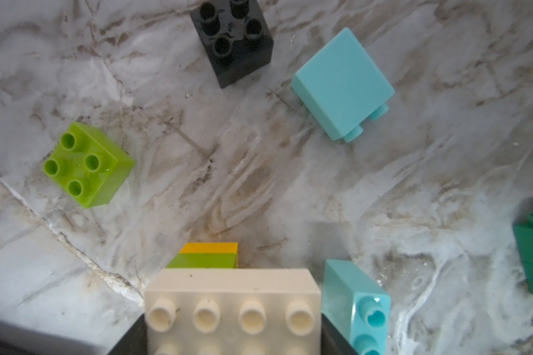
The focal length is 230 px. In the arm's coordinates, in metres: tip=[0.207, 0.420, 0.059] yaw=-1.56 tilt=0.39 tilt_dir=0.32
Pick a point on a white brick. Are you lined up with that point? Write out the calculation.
White brick: at (231, 292)
Spot straight below the gripper: (234, 326)
Gap right in the image ≈ 0.000 m
Gap up in the image ≈ 0.019 m
Image right, in the arm's axes = (cos(yaw), sin(yaw)) = (cos(-1.56), sin(-1.56)) = (0.011, -1.000)
Image up, in the arm's axes = (-sin(yaw), cos(yaw)) = (1.000, 0.011)
Move = gap right × image right + gap up × image up = 0.000 × (0.011, -1.000) + 0.019 × (1.000, 0.011) = (0.019, 0.000) m
Goal = tip + move = (0.207, 0.420) + (0.019, 0.000) = (0.226, 0.420) m
Distance to move = √(0.019² + 0.000²) = 0.019 m
Lined up (within 0.02 m)? 0.019 < 0.02, so yes
